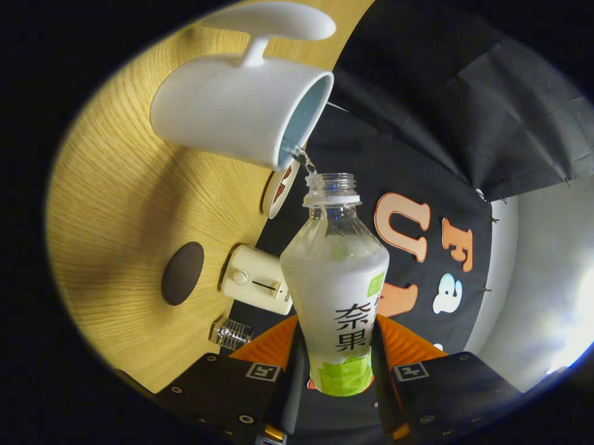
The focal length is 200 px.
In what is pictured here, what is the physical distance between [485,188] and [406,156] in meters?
0.650

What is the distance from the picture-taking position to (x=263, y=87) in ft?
0.223

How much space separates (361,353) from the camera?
96mm

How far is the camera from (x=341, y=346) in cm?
9.2

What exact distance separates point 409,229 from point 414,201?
14.1 centimetres

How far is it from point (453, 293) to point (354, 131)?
93.1 cm

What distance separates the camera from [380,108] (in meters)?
0.665

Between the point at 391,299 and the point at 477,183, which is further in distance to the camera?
the point at 477,183

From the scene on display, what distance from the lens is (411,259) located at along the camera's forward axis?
64.1 cm

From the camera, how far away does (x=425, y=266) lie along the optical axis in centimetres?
64.3

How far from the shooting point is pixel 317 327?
3.66 inches

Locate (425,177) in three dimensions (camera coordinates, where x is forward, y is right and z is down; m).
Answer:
(0.752, 0.558, -0.241)

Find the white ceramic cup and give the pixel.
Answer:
(235, 108)

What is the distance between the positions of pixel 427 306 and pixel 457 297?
0.217 metres

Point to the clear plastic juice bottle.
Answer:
[337, 278]

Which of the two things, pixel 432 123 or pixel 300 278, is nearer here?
pixel 300 278

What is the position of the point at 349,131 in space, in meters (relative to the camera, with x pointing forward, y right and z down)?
(0.743, 0.199, -0.438)

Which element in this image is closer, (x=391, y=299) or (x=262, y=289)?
(x=262, y=289)

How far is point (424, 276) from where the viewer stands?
63.1 centimetres
